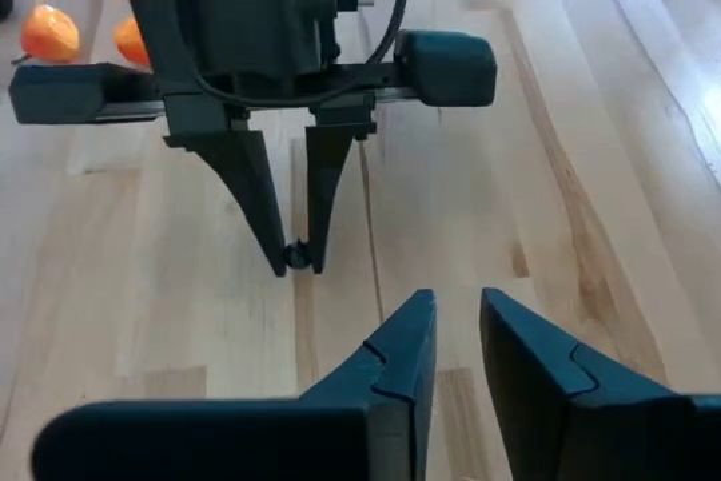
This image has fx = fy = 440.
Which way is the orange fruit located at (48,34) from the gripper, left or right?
left
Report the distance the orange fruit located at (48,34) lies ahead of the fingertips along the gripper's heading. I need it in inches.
8.1
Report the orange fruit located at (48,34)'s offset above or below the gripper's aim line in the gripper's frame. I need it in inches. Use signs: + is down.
-3.2
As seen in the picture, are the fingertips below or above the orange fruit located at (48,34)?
below
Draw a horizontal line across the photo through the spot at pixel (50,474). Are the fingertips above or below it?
above
